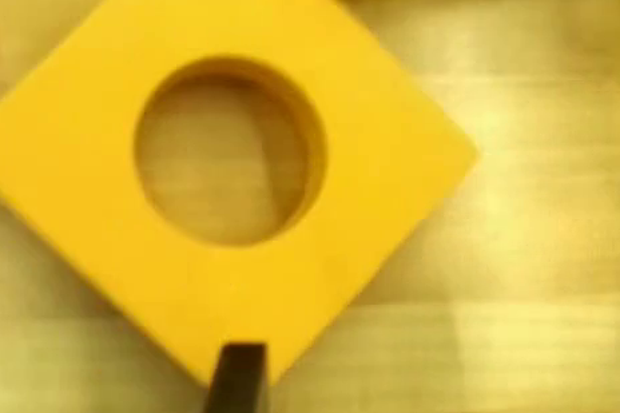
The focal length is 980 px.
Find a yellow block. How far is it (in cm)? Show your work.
Location: (218, 10)
Endpoints: (86, 18), (361, 287)
Span in pixels = √((361 − 86)² + (287 − 18)²) = 385 px
Actual span ≈ 7.6 cm
Distance = focal length × actual span ÷ span in pixels = 980 × 7.6 ÷ 385 = 19.3 cm
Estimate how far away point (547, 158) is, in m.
0.241
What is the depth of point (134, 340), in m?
0.216
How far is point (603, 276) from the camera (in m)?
0.245
